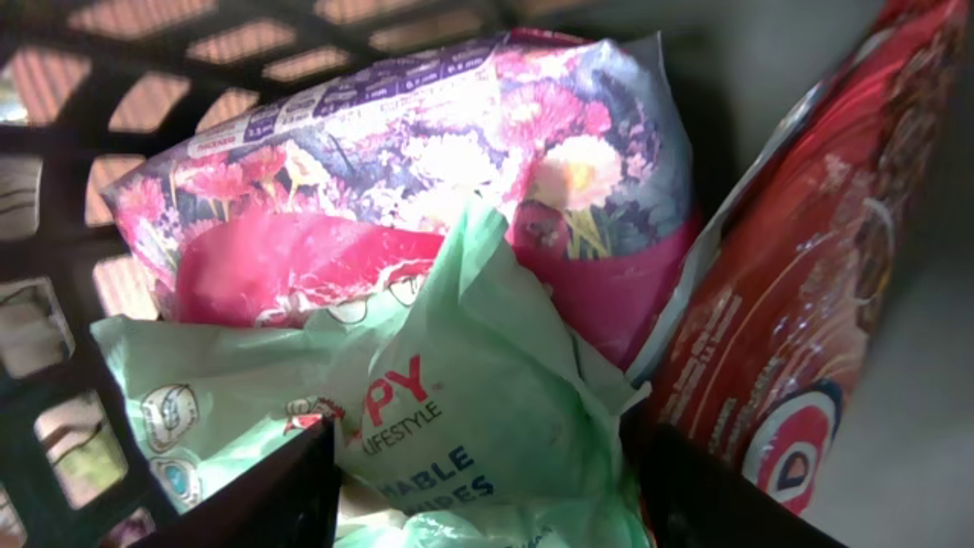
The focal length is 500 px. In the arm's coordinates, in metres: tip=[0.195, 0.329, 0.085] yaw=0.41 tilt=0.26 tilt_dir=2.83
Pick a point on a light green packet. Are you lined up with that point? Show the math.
Light green packet: at (475, 402)
Spot straight below the gripper: (485, 450)
Error right in the picture ≈ 0.001 m
Error up in the picture ≈ 0.018 m
Picture right, in the arm's axes = (cos(yaw), sin(yaw)) = (cos(0.41), sin(0.41)) = (0.917, 0.399)
Picture up, in the arm's axes = (-sin(yaw), cos(yaw)) = (-0.399, 0.917)
Move = error right × picture right + error up × picture up = 0.001 × (0.917, 0.399) + 0.018 × (-0.399, 0.917) = (-0.006, 0.017) m
New position = tip + move = (0.195, 0.329) + (-0.006, 0.017) = (0.189, 0.346) m
Length of the move = √((-0.006)² + 0.017²) = 0.018 m
Lined up (within 0.02 m)? 0.018 < 0.02, so yes
